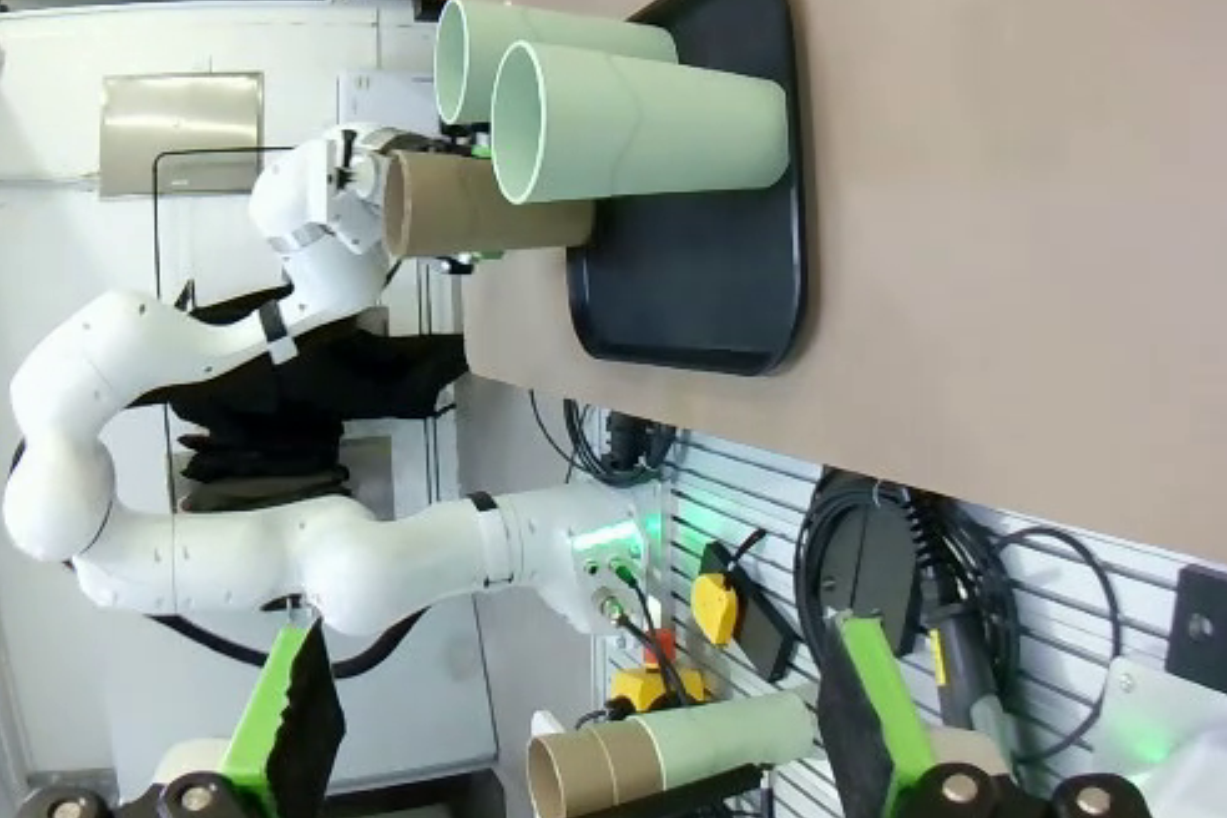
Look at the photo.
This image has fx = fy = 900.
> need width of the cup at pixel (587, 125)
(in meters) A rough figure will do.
0.07
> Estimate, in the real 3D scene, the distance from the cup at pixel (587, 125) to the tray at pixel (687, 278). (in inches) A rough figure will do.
8
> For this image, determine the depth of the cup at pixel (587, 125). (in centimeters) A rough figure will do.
44
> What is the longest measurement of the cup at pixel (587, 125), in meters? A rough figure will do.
0.17
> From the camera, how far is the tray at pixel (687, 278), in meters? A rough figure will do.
0.63
